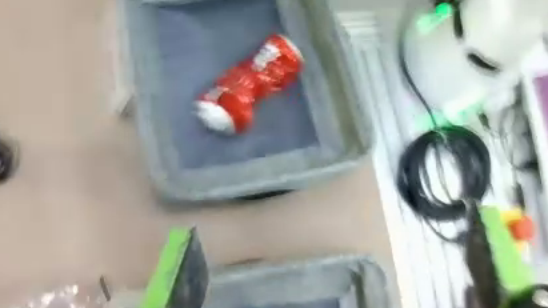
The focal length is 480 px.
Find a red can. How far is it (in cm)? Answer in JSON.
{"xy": [248, 82], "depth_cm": 51.0}
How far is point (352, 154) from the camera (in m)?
0.48
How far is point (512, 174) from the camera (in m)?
0.71
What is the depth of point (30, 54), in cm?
52.2
